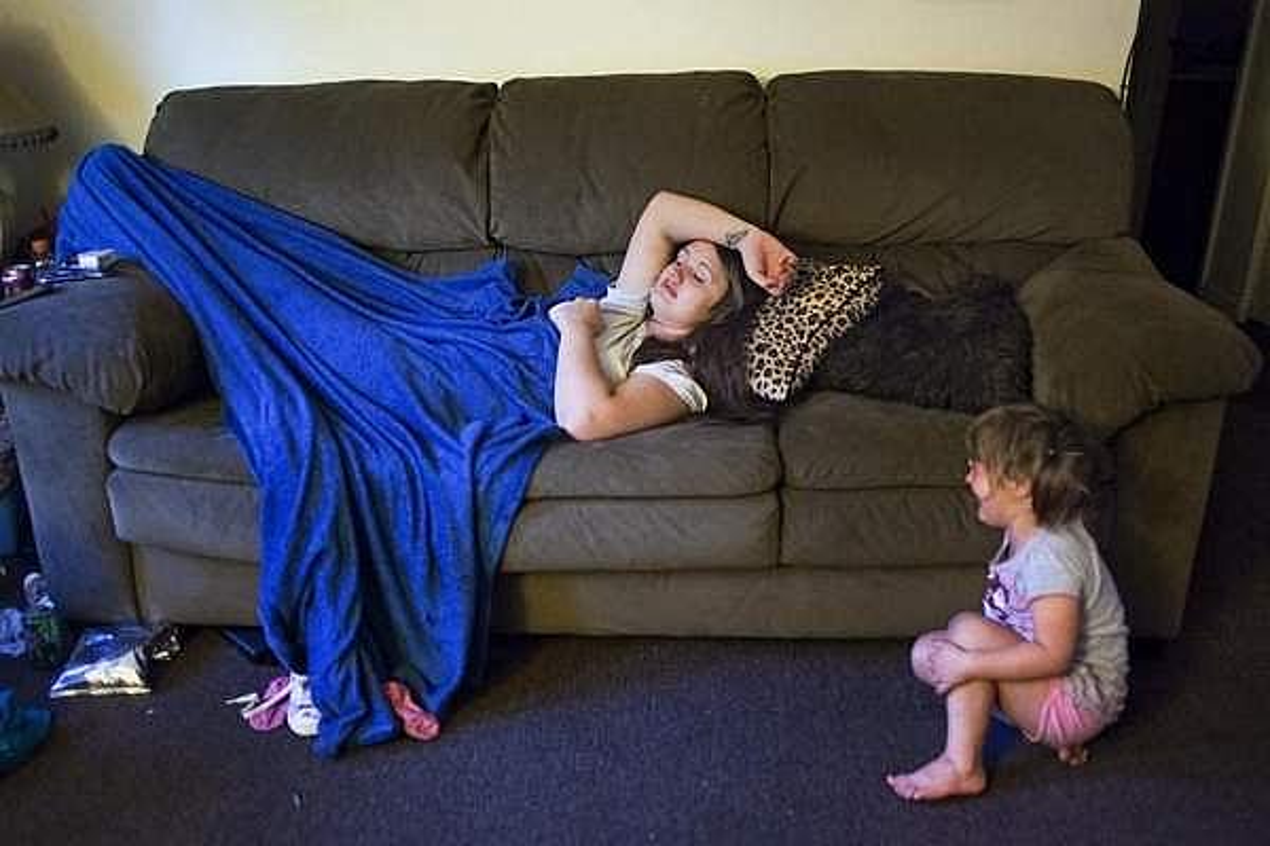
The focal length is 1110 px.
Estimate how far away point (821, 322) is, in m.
2.059
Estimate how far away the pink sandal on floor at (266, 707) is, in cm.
186.2
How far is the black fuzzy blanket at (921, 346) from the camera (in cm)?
199.8
